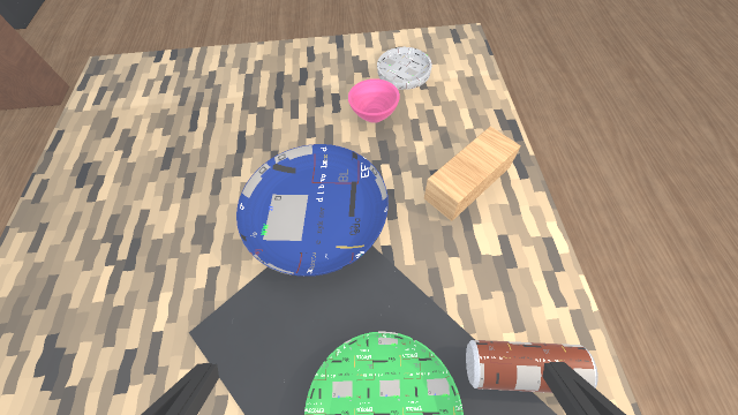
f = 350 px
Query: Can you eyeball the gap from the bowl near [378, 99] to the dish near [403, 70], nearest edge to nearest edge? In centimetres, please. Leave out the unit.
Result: 4.4
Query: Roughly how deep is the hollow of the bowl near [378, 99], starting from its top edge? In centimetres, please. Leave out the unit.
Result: 4.4
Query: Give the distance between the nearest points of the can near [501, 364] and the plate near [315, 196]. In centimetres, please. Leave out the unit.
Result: 17.5
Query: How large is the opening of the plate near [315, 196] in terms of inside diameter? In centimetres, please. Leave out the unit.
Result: 22.8
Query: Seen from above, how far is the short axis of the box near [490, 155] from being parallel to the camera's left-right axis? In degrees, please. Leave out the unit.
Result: 51
